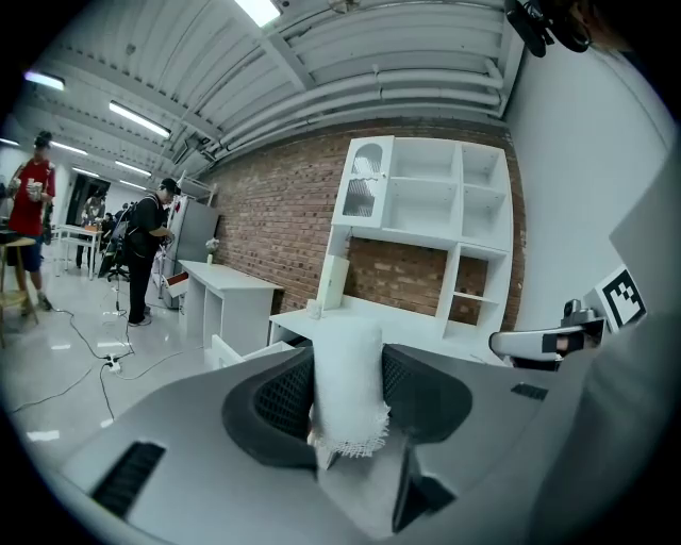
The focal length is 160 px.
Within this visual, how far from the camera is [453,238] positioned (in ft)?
2.260

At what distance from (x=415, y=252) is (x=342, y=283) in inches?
21.29

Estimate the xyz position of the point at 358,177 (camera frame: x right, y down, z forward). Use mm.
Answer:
(100, -569, 890)

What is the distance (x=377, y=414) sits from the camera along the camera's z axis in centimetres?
7.6

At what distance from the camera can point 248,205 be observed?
175.3 cm

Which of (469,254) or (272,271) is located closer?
(469,254)

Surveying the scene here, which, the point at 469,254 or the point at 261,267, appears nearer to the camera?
the point at 469,254

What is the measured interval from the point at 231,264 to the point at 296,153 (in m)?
1.536

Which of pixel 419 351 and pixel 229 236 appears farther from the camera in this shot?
pixel 229 236

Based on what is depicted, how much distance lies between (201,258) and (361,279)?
7.151 ft

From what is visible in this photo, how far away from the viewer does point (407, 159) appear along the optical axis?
96.4cm

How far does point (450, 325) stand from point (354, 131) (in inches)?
71.99

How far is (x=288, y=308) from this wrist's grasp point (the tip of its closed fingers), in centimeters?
140.5

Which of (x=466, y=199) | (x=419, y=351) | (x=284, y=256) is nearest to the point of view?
(x=419, y=351)

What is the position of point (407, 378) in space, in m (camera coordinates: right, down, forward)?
(0.032, 0.052, 0.067)

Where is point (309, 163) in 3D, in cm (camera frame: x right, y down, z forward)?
(-33.2, -110.2, 144.6)

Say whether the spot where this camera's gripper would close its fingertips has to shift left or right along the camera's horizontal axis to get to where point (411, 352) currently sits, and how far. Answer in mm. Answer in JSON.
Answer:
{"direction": "right", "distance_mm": 27}

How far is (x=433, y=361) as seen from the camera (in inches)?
2.37

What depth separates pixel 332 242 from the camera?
3.169 ft

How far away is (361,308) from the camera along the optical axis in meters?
1.070

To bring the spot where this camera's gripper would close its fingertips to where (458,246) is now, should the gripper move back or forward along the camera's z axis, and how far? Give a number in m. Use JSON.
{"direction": "forward", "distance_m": 0.571}

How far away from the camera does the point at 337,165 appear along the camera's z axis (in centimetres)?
131.8

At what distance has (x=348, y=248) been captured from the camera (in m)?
1.223

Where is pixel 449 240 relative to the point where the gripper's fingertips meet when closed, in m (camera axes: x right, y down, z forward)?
(0.528, -0.208, 0.594)

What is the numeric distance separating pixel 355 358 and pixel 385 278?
1068 mm

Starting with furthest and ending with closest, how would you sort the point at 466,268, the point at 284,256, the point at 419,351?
the point at 284,256, the point at 466,268, the point at 419,351

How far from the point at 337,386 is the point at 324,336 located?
30mm
